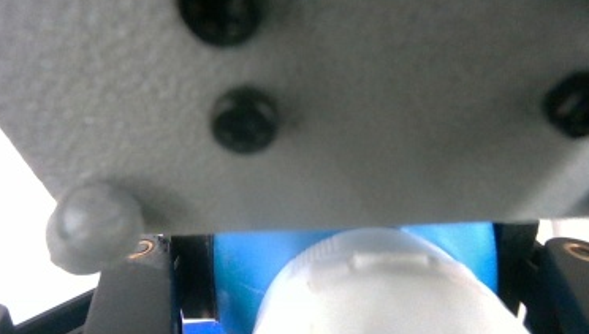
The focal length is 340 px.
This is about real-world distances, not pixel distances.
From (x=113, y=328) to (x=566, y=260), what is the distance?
0.288 ft

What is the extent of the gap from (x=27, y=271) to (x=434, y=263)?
38.1 cm

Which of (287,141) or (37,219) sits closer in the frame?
(287,141)

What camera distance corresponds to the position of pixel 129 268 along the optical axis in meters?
0.070

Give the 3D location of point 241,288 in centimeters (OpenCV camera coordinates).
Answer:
(-1.1, 2.6, 7.4)

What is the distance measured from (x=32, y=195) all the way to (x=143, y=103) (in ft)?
1.112

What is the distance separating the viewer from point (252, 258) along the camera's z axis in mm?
73

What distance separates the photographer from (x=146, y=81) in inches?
1.81

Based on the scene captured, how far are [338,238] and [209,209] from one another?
2.9cm

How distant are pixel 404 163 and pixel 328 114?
0.049 feet

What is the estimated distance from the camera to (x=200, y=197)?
0.047 meters

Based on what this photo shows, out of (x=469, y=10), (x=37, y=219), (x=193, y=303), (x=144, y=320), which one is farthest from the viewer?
(x=37, y=219)

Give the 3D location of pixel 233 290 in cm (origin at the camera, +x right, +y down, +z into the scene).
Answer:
(-1.3, 2.7, 7.6)

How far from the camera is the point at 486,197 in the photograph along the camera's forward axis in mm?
47

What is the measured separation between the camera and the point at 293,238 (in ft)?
0.228

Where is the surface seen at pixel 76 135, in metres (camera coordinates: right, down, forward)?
(-0.032, -0.005, 0.052)

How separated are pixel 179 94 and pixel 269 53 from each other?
0.54 inches

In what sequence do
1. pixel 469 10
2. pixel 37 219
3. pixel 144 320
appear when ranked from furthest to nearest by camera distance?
pixel 37 219 > pixel 144 320 > pixel 469 10

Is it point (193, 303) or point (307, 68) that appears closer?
point (307, 68)

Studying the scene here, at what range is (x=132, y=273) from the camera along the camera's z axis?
0.226 ft

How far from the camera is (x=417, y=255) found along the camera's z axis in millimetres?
63

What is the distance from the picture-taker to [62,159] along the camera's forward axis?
4.3 cm

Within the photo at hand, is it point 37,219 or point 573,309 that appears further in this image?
point 37,219
